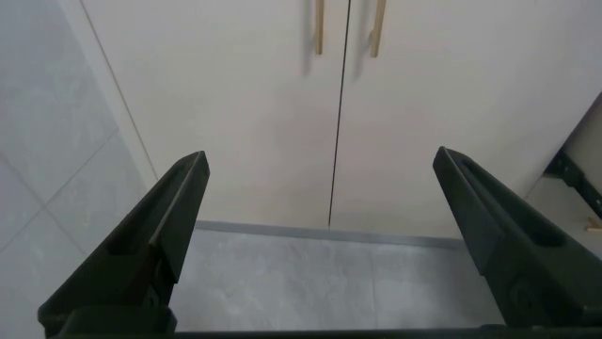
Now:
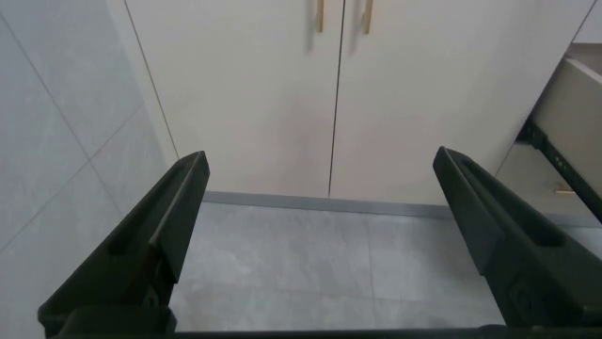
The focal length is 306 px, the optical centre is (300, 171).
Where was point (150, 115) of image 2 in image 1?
[126, 142]
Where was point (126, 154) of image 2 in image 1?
[94, 192]
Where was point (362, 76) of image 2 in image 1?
[368, 103]
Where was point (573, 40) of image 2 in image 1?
out of view
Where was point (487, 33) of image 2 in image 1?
[519, 56]
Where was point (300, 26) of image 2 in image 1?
[295, 47]
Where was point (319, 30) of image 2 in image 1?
[318, 52]
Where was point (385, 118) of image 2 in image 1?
[393, 148]
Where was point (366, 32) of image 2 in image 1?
[374, 55]
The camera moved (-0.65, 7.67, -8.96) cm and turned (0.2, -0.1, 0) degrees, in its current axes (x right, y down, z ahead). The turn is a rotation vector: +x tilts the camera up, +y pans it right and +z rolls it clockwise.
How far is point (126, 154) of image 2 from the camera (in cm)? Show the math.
Same point in image 1: (94, 192)
Lens distortion: small
Corrected for the turn = (94, 192) rotated by (-0.2, 0.1, 0) degrees = (95, 193)
Parallax in y = 193 - 154 = 39 px
Pixels from centre = 193 - 171 = 22 px
Depth = (focal length * move down - pixels from centre * move ahead) / parallax = (306 * 7.67 - 22 * (-8.96)) / 39 = (2347.02 - (-197.12)) / 39 = 2544.14 / 39 = 65.2 cm
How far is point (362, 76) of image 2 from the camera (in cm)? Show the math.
Same point in image 1: (368, 103)
Lens distortion: small
Corrected for the turn = (368, 103) rotated by (-0.2, 0.1, 0) degrees = (369, 104)
Parallax in y = 104 - 76 = 28 px
Pixels from centre = 104 - 171 = -67 px
Depth = (focal length * move down - pixels from centre * move ahead) / parallax = (306 * 7.67 - (-67) * (-8.96)) / 28 = (2347.02 - 600.32) / 28 = 1746.7 / 28 = 62.4 cm
